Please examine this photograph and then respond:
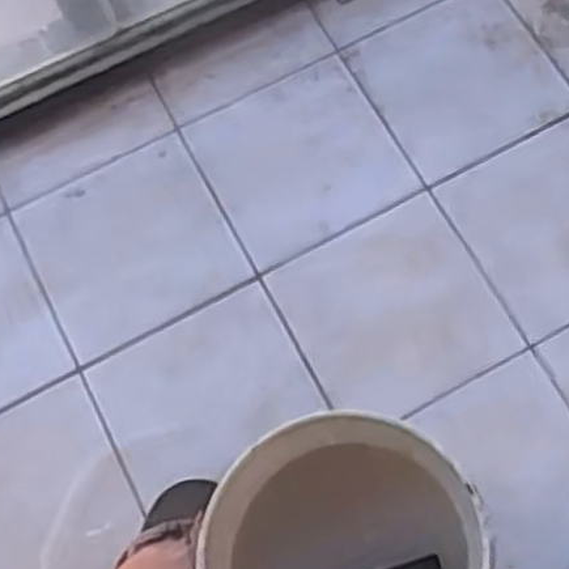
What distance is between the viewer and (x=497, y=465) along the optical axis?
1.36 meters

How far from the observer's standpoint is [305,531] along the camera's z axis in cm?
113.0

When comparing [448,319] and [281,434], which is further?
[448,319]

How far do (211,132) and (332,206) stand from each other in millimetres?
263

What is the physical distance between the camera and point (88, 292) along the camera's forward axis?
61.72 inches

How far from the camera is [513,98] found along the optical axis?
1.56m

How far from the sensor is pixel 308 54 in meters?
1.66

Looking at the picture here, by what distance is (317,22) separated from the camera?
5.539 feet

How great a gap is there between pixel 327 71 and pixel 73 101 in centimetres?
44.7

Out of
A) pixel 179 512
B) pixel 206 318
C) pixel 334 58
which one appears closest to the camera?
pixel 179 512

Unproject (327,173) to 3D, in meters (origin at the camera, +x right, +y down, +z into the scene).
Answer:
(0.071, -0.182, 1.544)

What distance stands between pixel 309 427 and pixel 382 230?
0.50 meters

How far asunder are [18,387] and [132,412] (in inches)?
7.74

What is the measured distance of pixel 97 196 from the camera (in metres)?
1.63

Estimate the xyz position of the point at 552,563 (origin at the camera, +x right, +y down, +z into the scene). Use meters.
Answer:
(0.374, 0.389, 1.296)

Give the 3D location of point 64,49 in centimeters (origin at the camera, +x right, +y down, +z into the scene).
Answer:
(-37.5, -40.6, 166.1)

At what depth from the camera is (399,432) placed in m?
1.07

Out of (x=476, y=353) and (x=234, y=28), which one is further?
(x=234, y=28)

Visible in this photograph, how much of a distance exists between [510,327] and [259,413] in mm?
398

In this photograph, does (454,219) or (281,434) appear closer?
(281,434)

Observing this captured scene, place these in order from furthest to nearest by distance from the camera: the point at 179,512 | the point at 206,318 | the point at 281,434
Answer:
1. the point at 206,318
2. the point at 179,512
3. the point at 281,434

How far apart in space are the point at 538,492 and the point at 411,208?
1.577 feet

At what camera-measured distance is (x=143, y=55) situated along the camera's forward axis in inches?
66.45
